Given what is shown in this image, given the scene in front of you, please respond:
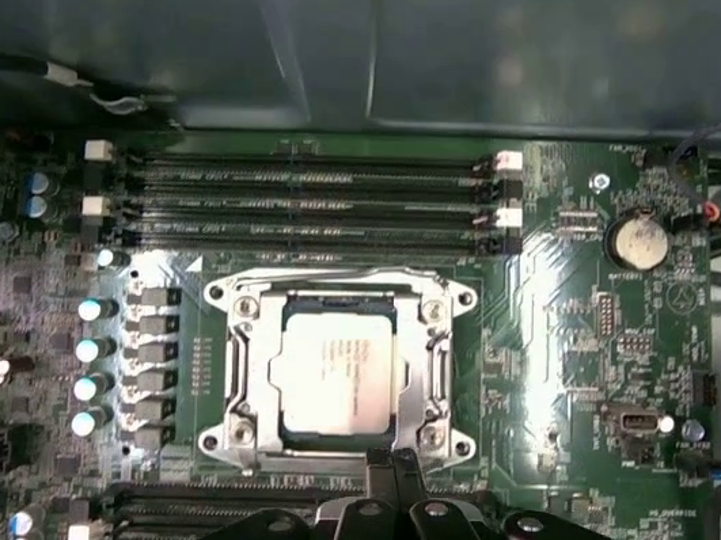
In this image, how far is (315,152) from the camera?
0.207 m

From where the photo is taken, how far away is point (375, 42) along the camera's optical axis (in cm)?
13.8

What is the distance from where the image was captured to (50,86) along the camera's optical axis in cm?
17.0

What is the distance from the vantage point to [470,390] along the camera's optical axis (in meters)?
0.204

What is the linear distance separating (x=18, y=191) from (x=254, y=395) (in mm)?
121

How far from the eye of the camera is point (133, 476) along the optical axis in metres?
0.201

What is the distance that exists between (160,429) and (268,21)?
145 mm

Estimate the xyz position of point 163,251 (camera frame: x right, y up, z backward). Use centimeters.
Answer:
(-7.5, 0.7, -20.5)

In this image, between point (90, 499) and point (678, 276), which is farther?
point (678, 276)

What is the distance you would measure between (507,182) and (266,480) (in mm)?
140

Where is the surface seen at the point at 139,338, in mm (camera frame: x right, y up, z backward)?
(-83, -26, -202)

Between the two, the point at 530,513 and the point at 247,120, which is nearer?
the point at 530,513

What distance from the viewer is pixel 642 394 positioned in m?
0.204

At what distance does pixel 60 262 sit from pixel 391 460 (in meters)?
0.146

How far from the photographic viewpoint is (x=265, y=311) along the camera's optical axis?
198mm

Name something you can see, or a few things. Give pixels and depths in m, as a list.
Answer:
- cpu cover (241,299): 0.199 m

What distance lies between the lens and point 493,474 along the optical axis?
20.2 cm

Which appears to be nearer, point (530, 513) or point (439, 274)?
point (530, 513)
